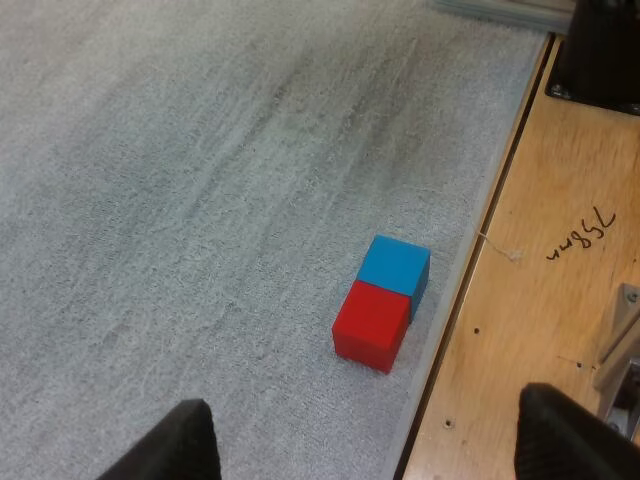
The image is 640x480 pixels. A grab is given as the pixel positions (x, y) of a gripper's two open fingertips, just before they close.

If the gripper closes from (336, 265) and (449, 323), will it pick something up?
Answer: Yes

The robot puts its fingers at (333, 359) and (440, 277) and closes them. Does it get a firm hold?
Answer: Yes

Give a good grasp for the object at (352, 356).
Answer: [[340, 294], [426, 326]]

